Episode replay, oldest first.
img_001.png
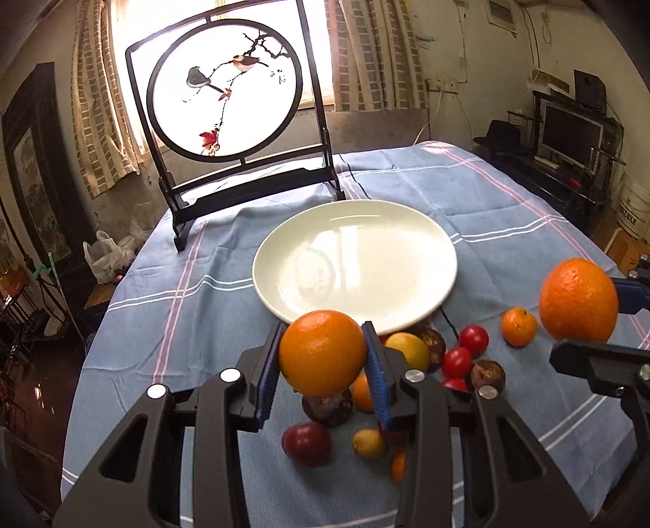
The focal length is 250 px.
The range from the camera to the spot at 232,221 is 0.480 metres.
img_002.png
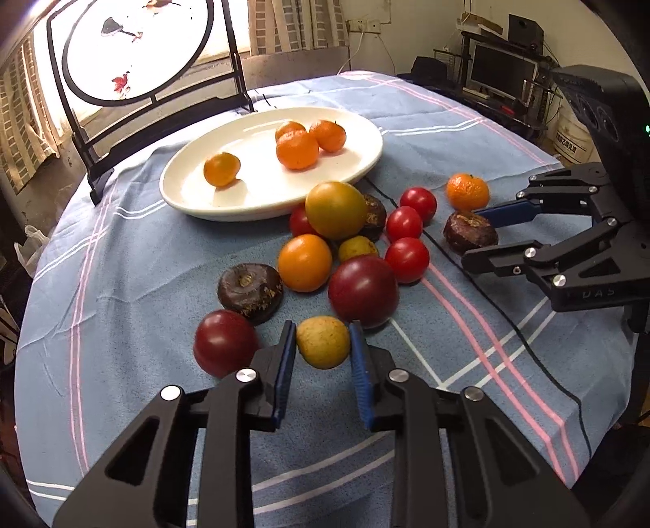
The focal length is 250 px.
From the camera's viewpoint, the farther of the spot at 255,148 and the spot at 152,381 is the spot at 255,148.
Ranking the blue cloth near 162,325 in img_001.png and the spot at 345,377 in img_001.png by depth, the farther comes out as the blue cloth near 162,325 in img_001.png.
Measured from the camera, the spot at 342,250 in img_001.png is 0.352 metres away.
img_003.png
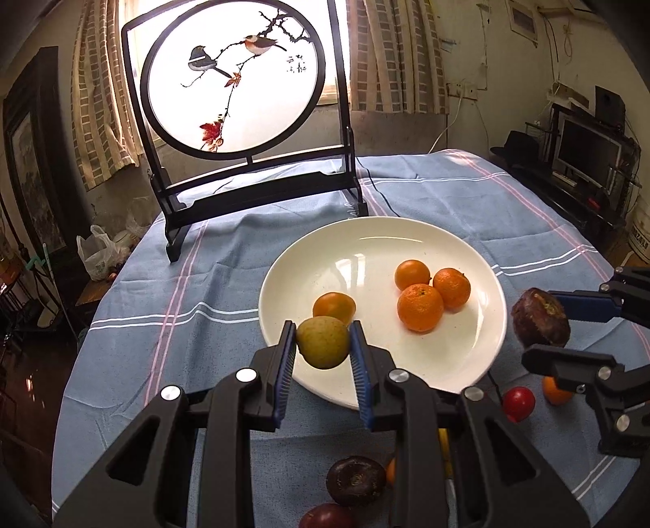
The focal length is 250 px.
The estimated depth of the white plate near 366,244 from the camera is 0.326 metres.
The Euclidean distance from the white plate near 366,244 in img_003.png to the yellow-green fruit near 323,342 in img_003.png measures 0.237 metres.
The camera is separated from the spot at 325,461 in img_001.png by 0.157 metres.
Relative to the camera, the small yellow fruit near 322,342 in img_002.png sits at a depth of 0.106 metres.
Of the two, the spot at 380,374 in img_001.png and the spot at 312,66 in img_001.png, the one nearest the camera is the spot at 380,374 in img_001.png.
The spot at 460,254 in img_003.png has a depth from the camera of 0.275 metres.
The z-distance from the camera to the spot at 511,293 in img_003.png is 0.242 metres.
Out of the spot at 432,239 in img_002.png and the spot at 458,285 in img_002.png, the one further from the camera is the spot at 432,239 in img_002.png.
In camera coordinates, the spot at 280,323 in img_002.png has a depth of 0.152 metres.
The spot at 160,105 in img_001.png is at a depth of 0.318 metres.
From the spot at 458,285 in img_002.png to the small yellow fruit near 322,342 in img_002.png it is 0.111 metres.
